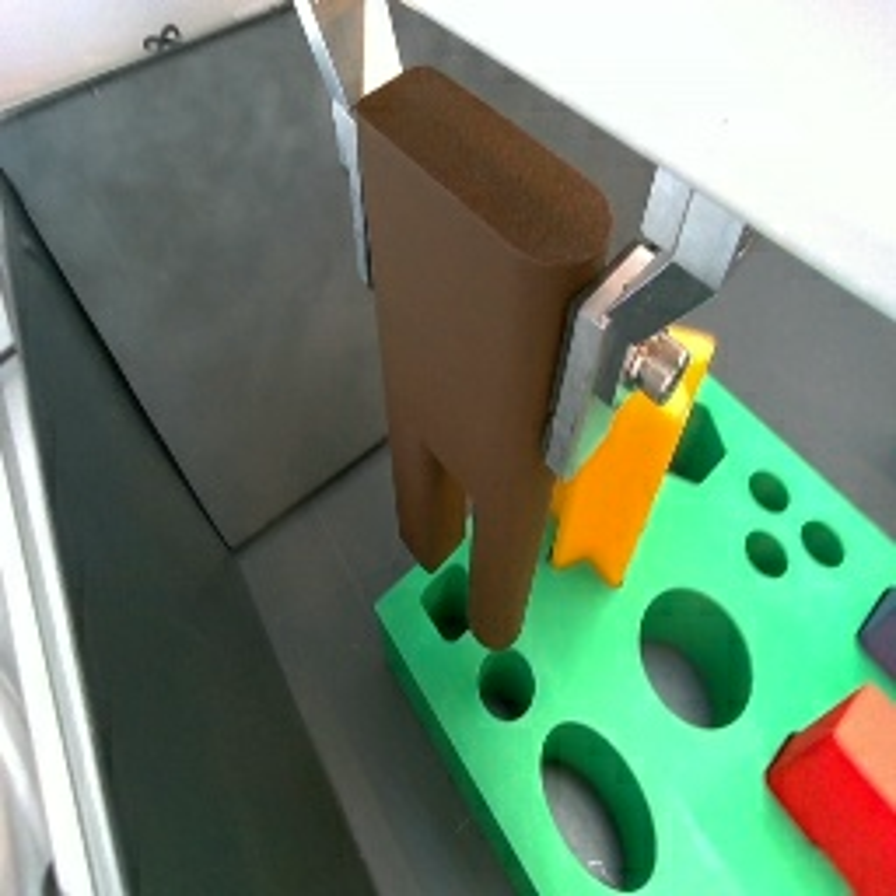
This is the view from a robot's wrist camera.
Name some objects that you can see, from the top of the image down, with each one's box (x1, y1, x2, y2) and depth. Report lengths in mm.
- yellow block: [553, 326, 714, 588], 257 mm
- green board with holes: [378, 382, 896, 896], 243 mm
- dark blue block: [858, 588, 896, 679], 252 mm
- red block: [766, 686, 896, 896], 200 mm

